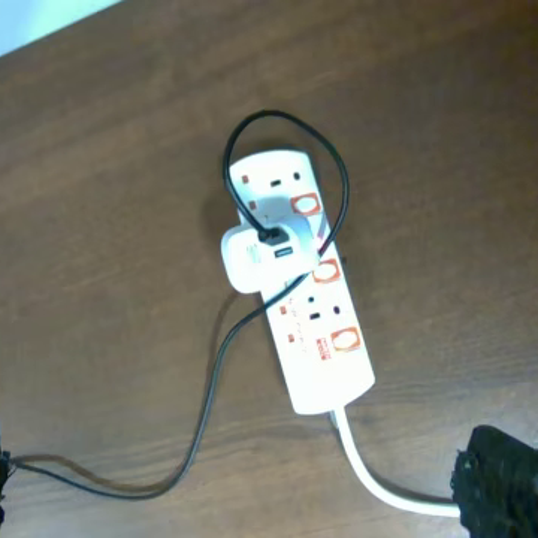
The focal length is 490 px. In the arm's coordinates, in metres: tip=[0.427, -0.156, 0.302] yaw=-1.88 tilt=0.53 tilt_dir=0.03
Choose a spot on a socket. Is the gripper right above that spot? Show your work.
Socket: at (316, 323)
Spot straight below the gripper: (309, 340)
Error right in the picture: about 0.005 m
Error up in the picture: about 0.013 m
Picture right, in the arm's axes = (cos(yaw), sin(yaw)) = (cos(-1.88), sin(-1.88)) = (-0.304, -0.953)
Picture up, in the arm's axes = (-sin(yaw), cos(yaw)) = (0.953, -0.304)
Move = error right * picture right + error up * picture up = 0.005 * (-0.304, -0.953) + 0.013 * (0.953, -0.304) = (0.011, -0.009) m
Target = tip + move = (0.427, -0.156) + (0.011, -0.009) = (0.438, -0.165) m
Distance to move = sqrt(0.011^2 + (-0.009)^2) = 0.014 m
Lined up (within 0.02 m)? 0.014 < 0.02, so yes
